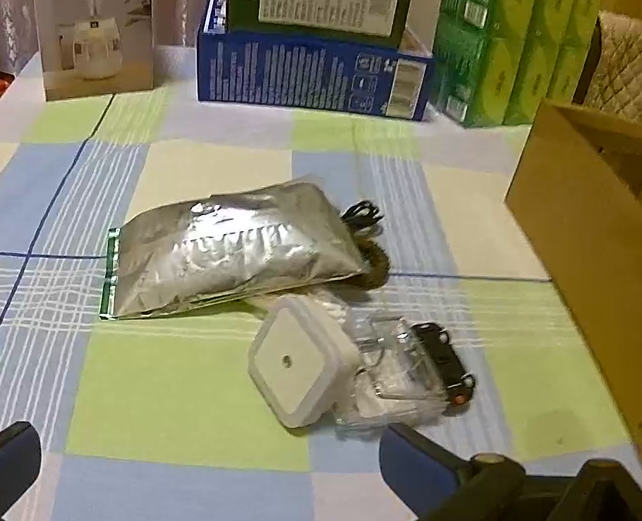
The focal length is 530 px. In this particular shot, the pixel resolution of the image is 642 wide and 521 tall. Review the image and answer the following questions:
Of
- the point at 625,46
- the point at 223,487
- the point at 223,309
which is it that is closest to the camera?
the point at 223,487

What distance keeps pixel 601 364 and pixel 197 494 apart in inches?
13.36

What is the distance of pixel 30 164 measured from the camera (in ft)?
1.513

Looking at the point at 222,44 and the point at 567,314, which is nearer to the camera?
the point at 567,314

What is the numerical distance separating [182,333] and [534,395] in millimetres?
267

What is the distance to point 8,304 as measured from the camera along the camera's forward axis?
34.0 centimetres

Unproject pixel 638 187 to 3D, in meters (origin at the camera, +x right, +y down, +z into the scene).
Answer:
(0.406, -0.097, 0.573)

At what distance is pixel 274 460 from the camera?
0.975 ft

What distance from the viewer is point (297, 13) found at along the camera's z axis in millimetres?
540

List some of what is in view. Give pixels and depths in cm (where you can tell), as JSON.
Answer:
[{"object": "clear plastic packet", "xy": [395, 376]}, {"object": "silver foil pouch", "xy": [236, 249], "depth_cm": 36.5}, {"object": "white square night light", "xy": [294, 369], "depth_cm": 30.4}, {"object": "black cable", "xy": [360, 217]}]

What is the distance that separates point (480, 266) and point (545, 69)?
38.4 cm

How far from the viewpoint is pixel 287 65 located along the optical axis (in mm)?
579

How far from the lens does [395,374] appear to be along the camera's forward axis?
0.331m

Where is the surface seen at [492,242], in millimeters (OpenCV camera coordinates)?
(170, -19, 499)

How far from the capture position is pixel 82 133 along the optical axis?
513 mm

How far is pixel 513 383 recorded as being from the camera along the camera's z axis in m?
0.376

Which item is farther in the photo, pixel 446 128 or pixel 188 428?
pixel 446 128

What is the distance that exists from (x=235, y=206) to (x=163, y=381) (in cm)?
13.5
